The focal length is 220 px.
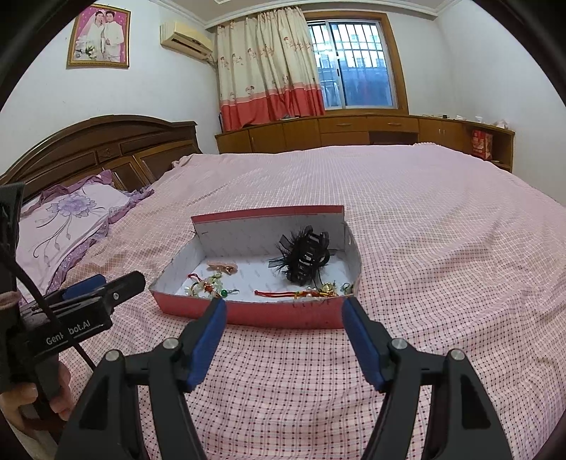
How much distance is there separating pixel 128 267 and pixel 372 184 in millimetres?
671

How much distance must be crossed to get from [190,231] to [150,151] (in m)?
1.092

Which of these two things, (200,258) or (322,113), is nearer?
(200,258)

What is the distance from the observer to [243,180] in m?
0.859

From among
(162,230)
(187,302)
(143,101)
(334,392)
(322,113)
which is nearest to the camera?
(334,392)

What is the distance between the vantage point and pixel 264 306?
219 mm

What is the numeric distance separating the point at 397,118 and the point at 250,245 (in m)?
2.307

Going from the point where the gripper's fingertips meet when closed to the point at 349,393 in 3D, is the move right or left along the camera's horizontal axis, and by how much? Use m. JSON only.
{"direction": "right", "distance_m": 0.056}

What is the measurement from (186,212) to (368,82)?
2772mm

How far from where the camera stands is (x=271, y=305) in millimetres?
217

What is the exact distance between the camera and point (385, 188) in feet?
1.787

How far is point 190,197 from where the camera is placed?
0.785m

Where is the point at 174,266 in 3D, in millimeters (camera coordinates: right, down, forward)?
(-181, 34, 328)

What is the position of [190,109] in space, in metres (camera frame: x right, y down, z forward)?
(-0.908, -1.324, 1.666)

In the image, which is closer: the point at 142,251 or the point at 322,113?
the point at 142,251

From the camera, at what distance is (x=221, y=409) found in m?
0.151

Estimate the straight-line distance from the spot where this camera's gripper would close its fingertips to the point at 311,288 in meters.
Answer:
0.160

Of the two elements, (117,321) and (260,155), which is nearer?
(117,321)

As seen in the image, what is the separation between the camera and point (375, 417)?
0.122 meters

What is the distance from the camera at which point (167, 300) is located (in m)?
0.259

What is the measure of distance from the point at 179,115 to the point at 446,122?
2635 millimetres

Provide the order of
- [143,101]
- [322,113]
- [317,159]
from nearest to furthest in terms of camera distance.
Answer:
[317,159] < [143,101] < [322,113]

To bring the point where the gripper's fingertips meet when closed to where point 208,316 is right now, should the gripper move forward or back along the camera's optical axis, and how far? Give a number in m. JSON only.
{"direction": "back", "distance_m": 0.036}

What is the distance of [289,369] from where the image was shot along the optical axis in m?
0.190

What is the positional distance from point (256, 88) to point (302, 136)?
2.777 feet

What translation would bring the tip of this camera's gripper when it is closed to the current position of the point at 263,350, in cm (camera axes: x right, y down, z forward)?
(-2.3, 7.5, 8.3)

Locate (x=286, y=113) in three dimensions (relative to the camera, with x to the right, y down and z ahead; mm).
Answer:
(31, -1467, 2092)
